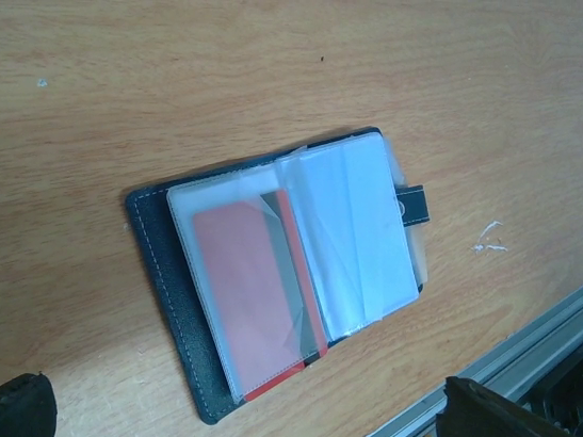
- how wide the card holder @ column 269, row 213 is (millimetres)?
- About 98 mm
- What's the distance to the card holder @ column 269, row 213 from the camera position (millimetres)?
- About 193 mm
